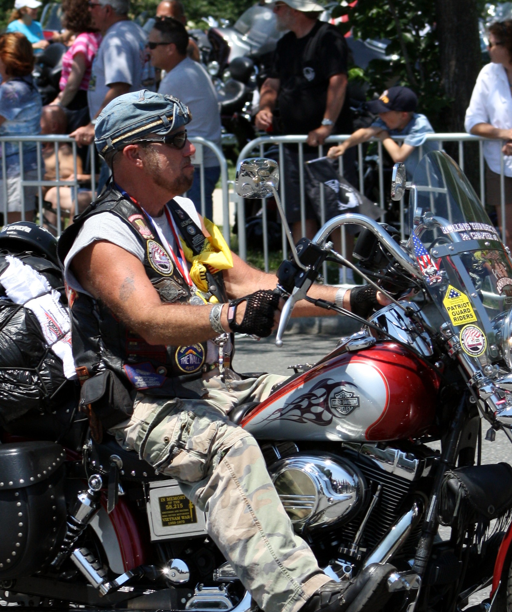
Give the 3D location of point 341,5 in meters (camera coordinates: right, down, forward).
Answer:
(0.69, -2.43, 20.87)

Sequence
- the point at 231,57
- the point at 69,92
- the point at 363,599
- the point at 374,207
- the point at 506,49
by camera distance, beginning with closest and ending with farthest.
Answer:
the point at 363,599, the point at 374,207, the point at 506,49, the point at 69,92, the point at 231,57

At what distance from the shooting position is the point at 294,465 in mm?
6610

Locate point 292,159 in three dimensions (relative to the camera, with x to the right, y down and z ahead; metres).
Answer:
(0.24, -0.98, 17.31)

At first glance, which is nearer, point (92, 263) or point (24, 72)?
point (92, 263)

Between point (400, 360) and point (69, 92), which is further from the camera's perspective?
point (69, 92)

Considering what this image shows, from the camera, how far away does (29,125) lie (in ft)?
61.5

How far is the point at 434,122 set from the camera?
2040 centimetres

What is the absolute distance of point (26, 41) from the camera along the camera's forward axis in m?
18.5

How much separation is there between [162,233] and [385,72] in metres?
13.7

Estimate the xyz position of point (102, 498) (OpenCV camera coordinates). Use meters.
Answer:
(-0.42, 0.53, 7.07)

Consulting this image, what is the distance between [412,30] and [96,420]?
1413 centimetres

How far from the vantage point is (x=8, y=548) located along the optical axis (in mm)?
6880

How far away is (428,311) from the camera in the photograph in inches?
258

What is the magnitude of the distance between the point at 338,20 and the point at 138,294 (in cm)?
1899

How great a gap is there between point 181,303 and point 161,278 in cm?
17

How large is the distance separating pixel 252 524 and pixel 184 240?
1.25 metres

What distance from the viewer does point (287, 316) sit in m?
6.17

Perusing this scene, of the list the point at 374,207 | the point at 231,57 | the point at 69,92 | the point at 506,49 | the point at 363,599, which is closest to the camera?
the point at 363,599

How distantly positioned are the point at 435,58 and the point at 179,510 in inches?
560

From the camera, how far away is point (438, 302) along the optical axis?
253 inches

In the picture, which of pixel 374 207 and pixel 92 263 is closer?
pixel 92 263

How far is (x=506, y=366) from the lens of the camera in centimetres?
628
